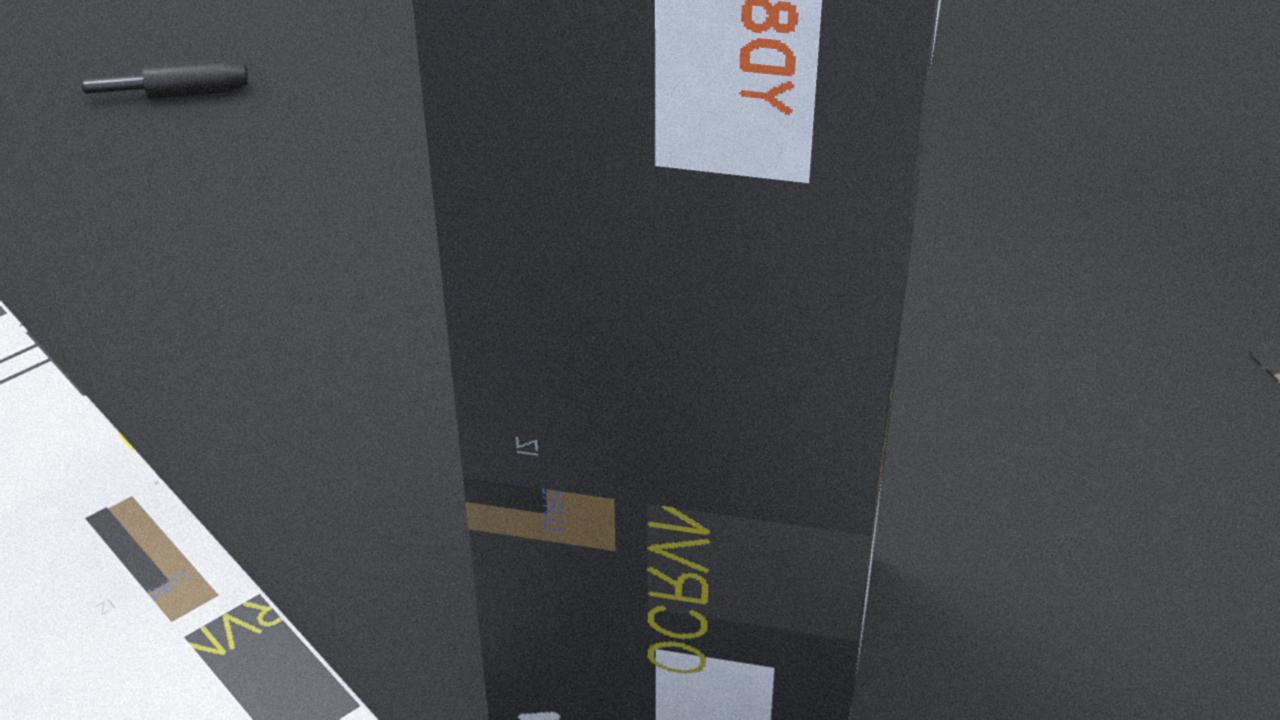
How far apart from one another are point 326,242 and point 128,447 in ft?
0.305

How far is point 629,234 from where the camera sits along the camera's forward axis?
0.235m

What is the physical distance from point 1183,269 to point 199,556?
251 millimetres

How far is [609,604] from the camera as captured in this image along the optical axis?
28.7 centimetres

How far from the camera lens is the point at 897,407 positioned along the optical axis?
1.294ft

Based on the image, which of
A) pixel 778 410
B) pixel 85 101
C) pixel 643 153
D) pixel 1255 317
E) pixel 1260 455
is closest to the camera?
pixel 643 153

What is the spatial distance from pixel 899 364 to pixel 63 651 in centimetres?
19.7

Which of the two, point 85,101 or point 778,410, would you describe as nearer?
point 778,410

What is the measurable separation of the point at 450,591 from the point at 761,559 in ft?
0.332

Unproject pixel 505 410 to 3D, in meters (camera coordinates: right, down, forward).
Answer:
(-0.021, 0.008, 0.262)

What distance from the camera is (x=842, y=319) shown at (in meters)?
0.237

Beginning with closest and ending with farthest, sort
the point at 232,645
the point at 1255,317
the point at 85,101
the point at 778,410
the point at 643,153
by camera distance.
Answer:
1. the point at 643,153
2. the point at 778,410
3. the point at 232,645
4. the point at 1255,317
5. the point at 85,101

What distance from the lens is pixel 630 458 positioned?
263mm

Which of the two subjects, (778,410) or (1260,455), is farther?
(1260,455)

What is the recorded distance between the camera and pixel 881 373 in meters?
0.242

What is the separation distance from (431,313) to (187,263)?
0.222 ft

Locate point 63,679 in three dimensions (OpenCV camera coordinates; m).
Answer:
(-0.109, 0.060, 0.322)

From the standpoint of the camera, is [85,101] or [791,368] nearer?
[791,368]

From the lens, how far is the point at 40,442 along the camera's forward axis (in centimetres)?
37.1

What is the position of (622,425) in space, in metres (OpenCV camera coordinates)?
(-0.003, 0.010, 0.259)

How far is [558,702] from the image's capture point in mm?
308

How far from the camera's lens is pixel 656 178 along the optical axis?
228 millimetres

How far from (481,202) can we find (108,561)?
0.151 meters
